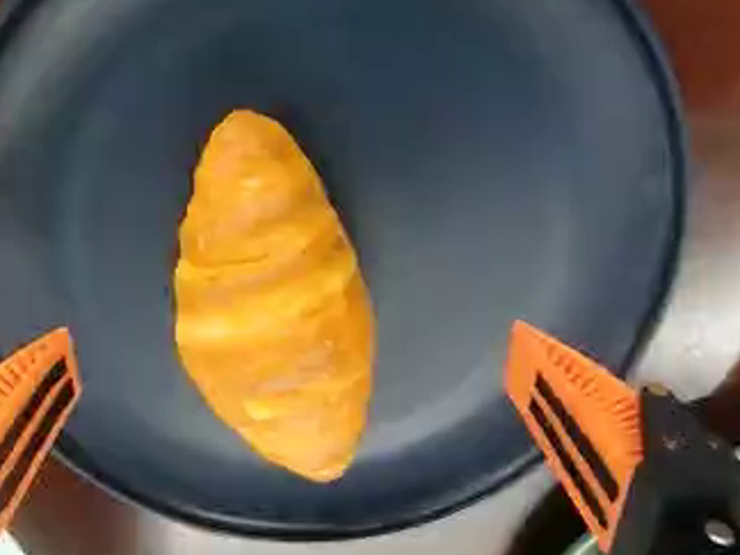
<question>Ignore everything else; how wide is the croissant, in centimetres? Just the number.</question>
<answer>6.3</answer>
<question>i need the depth for the croissant
Measure in centimetres. Just the number.</question>
<answer>16.2</answer>
<question>What's the end-to-end length of the croissant, in centimetres? Just the number.</question>
<answer>11.6</answer>
<question>Please estimate how far the dark plate lies from the croissant. Measure in centimetres. Just the number.</question>
<answer>9.5</answer>
